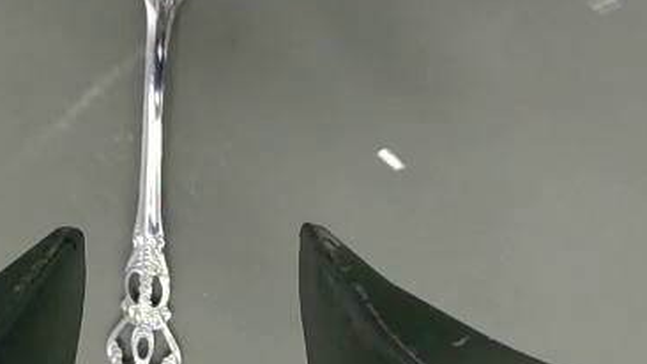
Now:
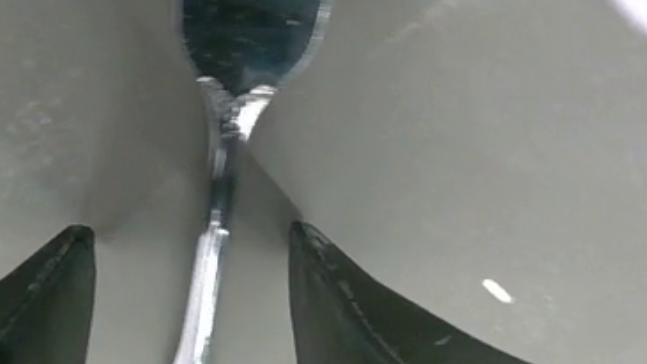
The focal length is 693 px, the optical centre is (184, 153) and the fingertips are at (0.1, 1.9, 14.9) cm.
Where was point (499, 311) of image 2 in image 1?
[395, 178]
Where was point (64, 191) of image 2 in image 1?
[46, 71]
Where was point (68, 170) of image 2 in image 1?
[48, 54]
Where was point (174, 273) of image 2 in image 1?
[130, 135]
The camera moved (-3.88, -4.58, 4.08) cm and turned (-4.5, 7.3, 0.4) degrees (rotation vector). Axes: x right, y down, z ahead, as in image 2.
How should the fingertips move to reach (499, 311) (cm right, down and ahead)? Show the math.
In image 1: (395, 178)
Lens distortion: small
With the camera's turn undone = (395, 178) rotated by (4.5, -7.3, -0.4) degrees = (302, 122)
Shift in x = 302 − 499 = -197 px
Pixels from centre = 302 − 184 = 118 px
Depth = (focal length × move right − pixels from centre × move ahead) / shift = (693 × (-3.88) − 118 × 4.08) / (-197) = (-2688.84 − 481.44) / (-197) = -3170.28 / (-197) = 16.1 cm
Right of the camera = (x − centre x) × depth / focal length = (499 − 184) × 16.1 / 693 = 7.3 cm
Down from the camera = (y − centre y) × depth / focal length = (311 − 153) × 16.1 / 693 = 3.7 cm
From the fingertips = (right, down, depth) − fingertips = (7.3, 3.7, 16.1) − (0.1, 1.9, 14.9) = (7.2, 1.8, 1.2) cm
Between the fingers? no
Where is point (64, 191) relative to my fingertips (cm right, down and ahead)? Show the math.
In image 1: (46, 71)
Lens distortion: small
With the camera's turn undone = (46, 71) rotated by (4.5, -7.3, -0.4) degrees = (-52, 13)
Shift in y = 13 − 191 = -178 px
Pixels from centre = 13 − 153 = -140 px
Depth = (focal length × move down − pixels from centre × move ahead) / shift = (693 × (-4.58) − (-140) × 4.08) / (-178) = (-3173.94 − (-571.2)) / (-178) = -2602.74 / (-178) = 14.6 cm
Right of the camera = (x − centre x) × depth / focal length = (64 − 184) × 14.6 / 693 = -2.5 cm
Down from the camera = (y − centre y) × depth / focal length = (191 − 153) × 14.6 / 693 = 0.8 cm
From the fingertips = (right, down, depth) − fingertips = (-2.5, 0.8, 14.6) − (0.1, 1.9, 14.9) = (-2.6, -1.1, -0.3) cm
Between the fingers? maybe
